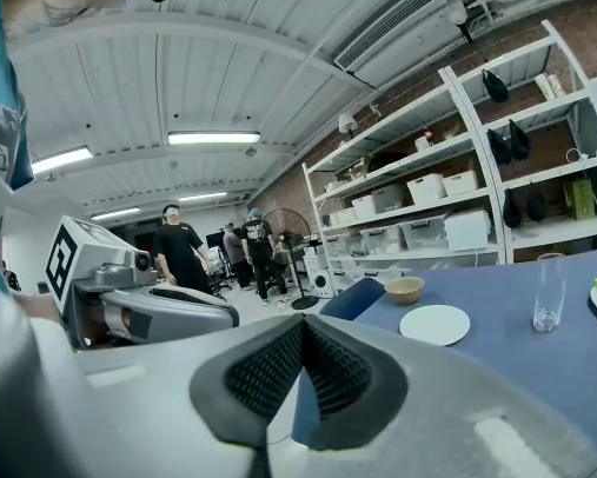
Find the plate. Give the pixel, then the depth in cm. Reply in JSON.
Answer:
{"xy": [433, 324], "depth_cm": 31.9}

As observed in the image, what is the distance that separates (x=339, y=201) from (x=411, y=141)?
4.553 feet

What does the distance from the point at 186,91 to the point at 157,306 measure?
93.17 inches

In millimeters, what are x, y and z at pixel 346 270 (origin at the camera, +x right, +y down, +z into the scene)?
(588, 385, 2114)

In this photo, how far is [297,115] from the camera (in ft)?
8.04

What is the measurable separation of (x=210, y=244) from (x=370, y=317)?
5.65 metres

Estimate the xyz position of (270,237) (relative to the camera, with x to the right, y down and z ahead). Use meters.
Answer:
(-0.460, -0.027, 2.869)

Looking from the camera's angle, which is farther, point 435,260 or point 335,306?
point 435,260

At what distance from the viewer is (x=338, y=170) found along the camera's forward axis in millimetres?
2574

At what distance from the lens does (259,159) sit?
3.75 meters

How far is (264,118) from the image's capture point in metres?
2.19

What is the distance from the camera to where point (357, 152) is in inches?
78.81

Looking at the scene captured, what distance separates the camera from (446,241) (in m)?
1.23

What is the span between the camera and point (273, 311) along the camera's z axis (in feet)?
8.30

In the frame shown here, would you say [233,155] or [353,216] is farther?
[233,155]

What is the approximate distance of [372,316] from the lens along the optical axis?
45.5 centimetres

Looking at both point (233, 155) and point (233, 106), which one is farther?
point (233, 155)

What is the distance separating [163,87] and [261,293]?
304.9cm
